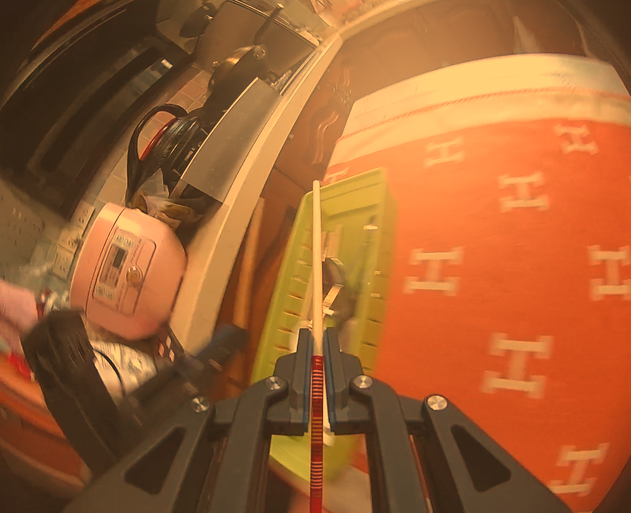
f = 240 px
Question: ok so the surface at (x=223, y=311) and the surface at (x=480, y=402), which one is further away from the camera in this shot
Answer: the surface at (x=223, y=311)

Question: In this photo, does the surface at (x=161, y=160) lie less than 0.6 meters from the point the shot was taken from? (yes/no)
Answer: yes

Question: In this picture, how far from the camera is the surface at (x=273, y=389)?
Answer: 0.076 meters

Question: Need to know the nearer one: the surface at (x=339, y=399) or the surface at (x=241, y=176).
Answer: the surface at (x=339, y=399)

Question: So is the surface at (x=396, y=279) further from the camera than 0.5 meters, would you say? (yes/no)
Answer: no

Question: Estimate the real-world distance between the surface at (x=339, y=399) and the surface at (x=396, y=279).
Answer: 0.166 meters

